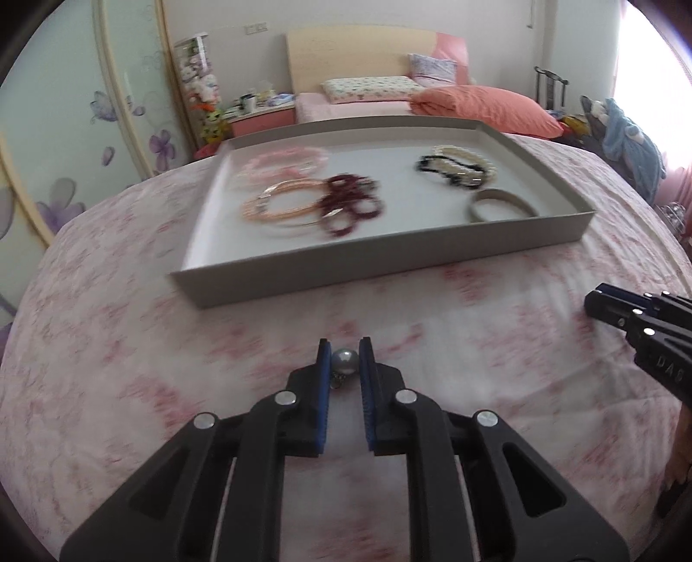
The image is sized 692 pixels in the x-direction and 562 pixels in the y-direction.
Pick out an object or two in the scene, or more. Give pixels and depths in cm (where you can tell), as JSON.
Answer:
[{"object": "pearl earring", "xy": [345, 361], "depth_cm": 11.8}, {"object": "knotted bead strand", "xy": [350, 205]}, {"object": "shallow tray", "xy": [389, 255], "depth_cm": 14.2}]

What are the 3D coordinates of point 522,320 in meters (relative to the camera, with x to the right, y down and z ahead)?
(0.106, 0.023, 0.132)

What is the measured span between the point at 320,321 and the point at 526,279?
0.458 feet

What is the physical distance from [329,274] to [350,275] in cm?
1.2

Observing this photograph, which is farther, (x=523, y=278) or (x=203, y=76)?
(x=203, y=76)

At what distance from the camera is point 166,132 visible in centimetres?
126.3

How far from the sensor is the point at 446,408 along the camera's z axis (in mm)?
107

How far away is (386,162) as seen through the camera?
246mm

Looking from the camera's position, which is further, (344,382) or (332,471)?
(344,382)

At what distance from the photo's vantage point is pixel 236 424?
6.7 cm

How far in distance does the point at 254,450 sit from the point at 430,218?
0.604ft

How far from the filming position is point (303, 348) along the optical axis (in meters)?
0.132

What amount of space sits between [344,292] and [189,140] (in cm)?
224.6

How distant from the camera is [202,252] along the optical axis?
0.566ft

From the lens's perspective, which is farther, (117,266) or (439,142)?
(439,142)

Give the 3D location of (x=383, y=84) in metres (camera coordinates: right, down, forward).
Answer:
(0.257, -1.330, 1.411)

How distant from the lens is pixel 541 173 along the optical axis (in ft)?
0.674

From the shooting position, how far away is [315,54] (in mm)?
1389
